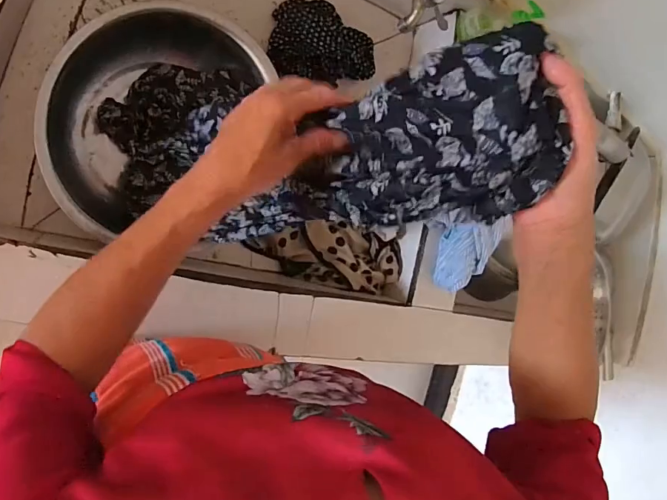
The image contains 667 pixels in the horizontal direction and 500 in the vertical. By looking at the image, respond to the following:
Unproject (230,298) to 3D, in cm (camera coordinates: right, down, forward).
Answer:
(-13.5, 6.4, 58.8)

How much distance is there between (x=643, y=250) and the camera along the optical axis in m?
1.128

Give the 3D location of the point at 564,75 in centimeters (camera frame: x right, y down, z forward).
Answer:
(13.7, -10.2, 22.8)

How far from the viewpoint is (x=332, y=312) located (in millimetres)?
659

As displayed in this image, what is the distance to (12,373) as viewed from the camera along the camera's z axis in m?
0.233

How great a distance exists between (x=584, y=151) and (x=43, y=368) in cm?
36.3

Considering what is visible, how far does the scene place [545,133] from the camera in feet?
0.755

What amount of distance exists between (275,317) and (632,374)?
1135mm

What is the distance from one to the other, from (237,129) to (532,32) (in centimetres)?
22.1

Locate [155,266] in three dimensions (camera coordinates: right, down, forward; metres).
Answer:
(-0.123, 0.011, 0.299)

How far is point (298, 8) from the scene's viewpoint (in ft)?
2.297

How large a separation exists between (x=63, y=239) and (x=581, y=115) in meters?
0.615

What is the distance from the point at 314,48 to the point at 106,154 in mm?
368

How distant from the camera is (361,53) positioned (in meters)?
0.719

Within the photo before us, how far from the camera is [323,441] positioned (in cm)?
22.4

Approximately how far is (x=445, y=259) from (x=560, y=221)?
0.448m

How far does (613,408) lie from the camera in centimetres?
108.5

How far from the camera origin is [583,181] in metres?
0.246
